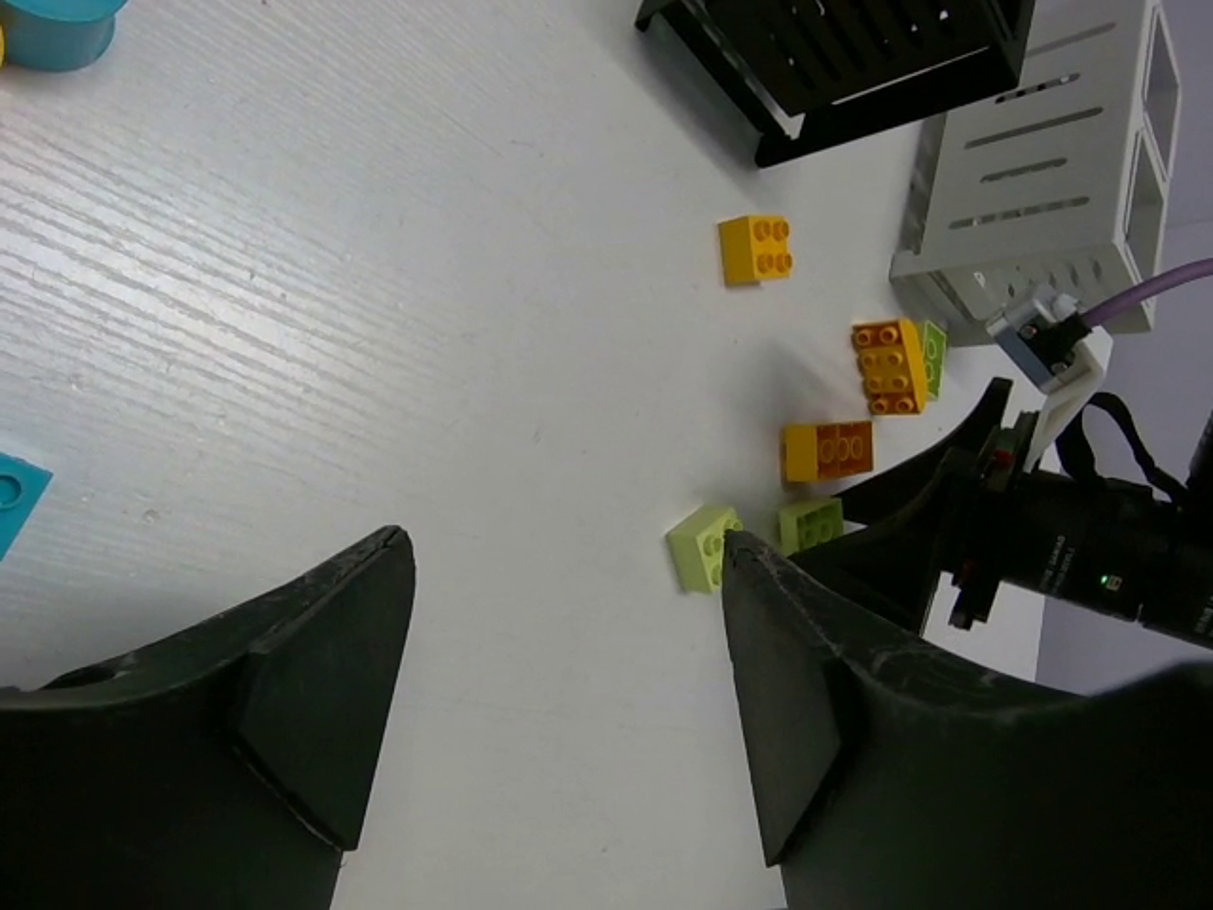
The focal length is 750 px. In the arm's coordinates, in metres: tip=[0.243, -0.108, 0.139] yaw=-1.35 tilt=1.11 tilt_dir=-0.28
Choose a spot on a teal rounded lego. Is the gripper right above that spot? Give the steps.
Teal rounded lego: pixel (52, 36)
Where the gripper would land: (302, 517)
Gap right in the picture ≈ -0.073 m
Gap up in the picture ≈ 0.120 m
Picture right, in the arm's axes = (cos(yaw), sin(yaw)) = (cos(-1.35), sin(-1.35)) = (0.219, -0.976)
Picture up, in the arm's axes = (-sin(yaw), cos(yaw)) = (0.976, 0.219)
Move = gap right × picture right + gap up × picture up = -0.073 × (0.219, -0.976) + 0.120 × (0.976, 0.219) = (0.101, 0.098) m
Goal = tip + move = (0.243, -0.108) + (0.101, 0.098) = (0.344, -0.010) m
Length of the move = √(0.101² + 0.098²) = 0.141 m
Lined up (within 0.02 m)? 0.141 ≥ 0.02, so no
